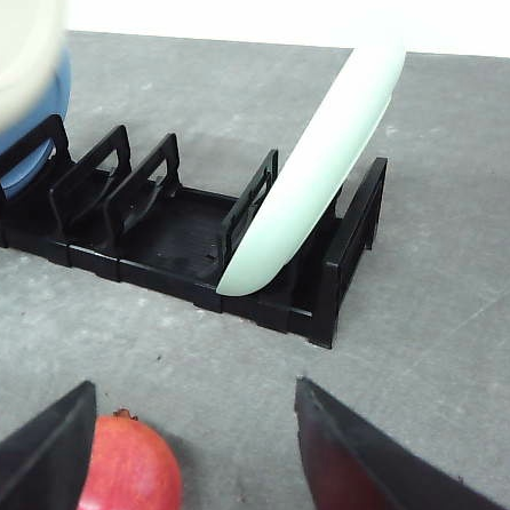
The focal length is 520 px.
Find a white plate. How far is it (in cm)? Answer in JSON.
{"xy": [337, 134], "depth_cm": 24.3}
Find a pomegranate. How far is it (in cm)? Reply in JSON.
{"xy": [129, 505], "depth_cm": 23.0}
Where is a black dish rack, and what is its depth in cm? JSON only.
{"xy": [159, 234], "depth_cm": 45.1}
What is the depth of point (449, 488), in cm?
7.8
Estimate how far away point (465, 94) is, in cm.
56.2
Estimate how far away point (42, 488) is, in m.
0.09
